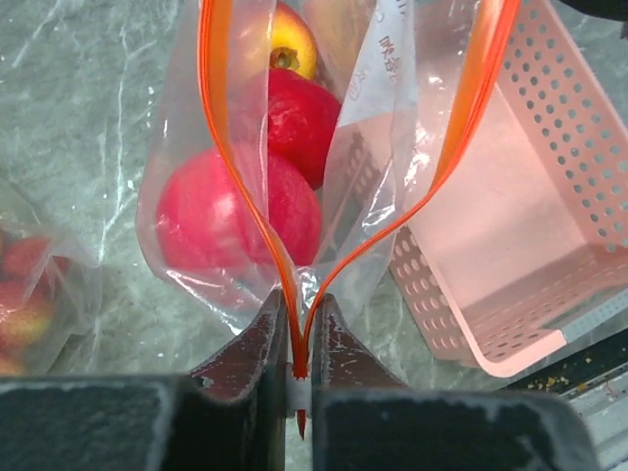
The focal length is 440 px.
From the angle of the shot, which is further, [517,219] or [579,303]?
[517,219]

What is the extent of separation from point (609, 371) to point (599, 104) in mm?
235

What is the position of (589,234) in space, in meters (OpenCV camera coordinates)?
(0.255, -0.001, 0.397)

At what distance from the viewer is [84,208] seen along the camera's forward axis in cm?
32.6

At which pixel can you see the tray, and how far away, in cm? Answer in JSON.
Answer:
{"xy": [620, 168], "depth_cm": 35.2}

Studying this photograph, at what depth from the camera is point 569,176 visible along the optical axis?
39.6 centimetres

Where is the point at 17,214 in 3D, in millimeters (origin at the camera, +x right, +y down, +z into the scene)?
(-212, -15, 316)

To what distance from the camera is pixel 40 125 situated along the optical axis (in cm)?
33.6

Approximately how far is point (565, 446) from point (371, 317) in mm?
318

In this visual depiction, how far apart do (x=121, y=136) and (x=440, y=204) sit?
0.267 m

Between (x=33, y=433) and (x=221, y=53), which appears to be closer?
(x=33, y=433)

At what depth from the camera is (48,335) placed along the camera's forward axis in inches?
9.62

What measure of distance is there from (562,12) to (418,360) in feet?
1.367

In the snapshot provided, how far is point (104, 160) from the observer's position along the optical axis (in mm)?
338

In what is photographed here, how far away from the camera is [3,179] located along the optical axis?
12.62 inches

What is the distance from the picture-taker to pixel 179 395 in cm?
3.3

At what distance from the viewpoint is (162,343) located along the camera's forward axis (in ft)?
1.019

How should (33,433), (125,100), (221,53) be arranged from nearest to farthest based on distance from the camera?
(33,433), (221,53), (125,100)
